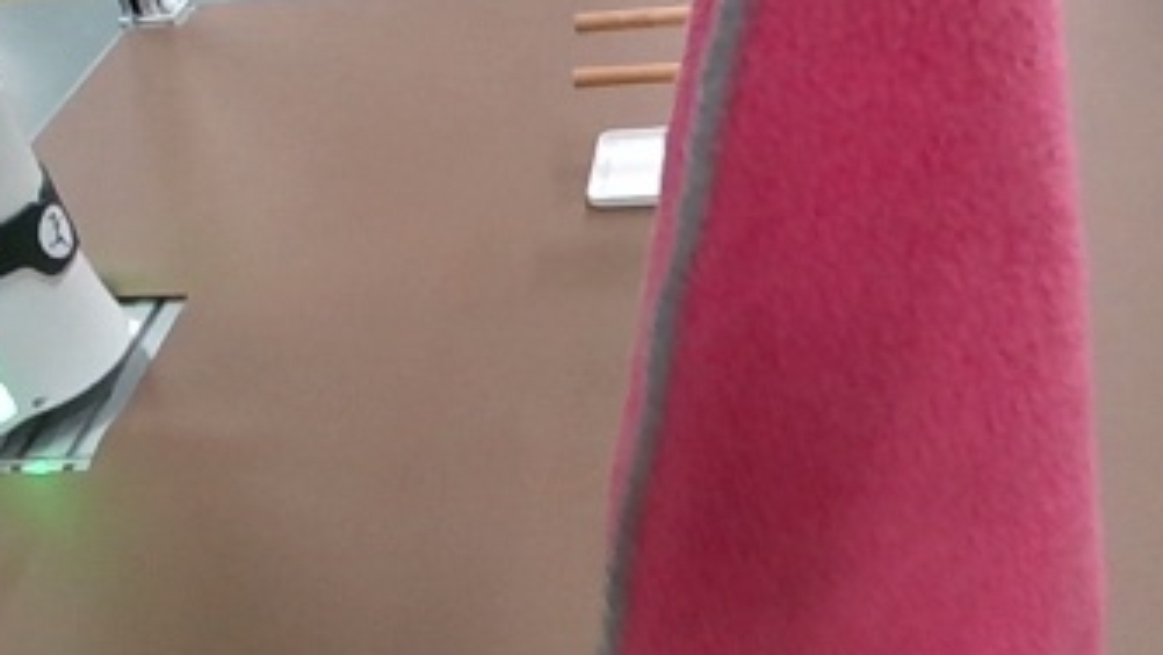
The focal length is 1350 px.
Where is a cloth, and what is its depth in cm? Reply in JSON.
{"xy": [854, 517], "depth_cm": 15.5}
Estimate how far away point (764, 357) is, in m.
0.151
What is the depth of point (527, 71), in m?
1.276
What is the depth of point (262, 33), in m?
1.442
